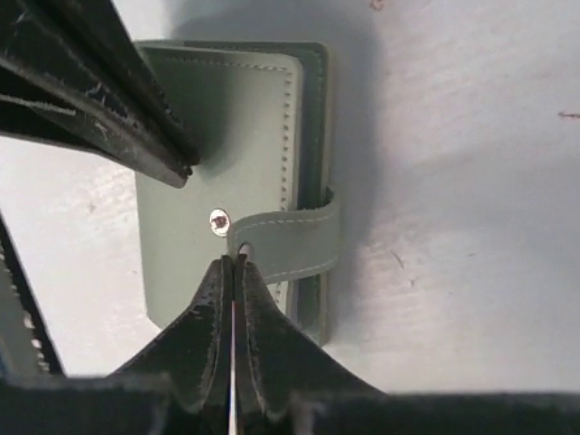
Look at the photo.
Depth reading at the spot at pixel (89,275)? 10.7 in
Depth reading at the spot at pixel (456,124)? 6.0 in
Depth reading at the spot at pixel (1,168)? 11.4 in
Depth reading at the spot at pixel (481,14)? 5.5 in
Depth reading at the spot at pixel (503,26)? 5.5 in
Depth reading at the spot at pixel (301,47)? 6.5 in
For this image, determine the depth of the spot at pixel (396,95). 6.2 in
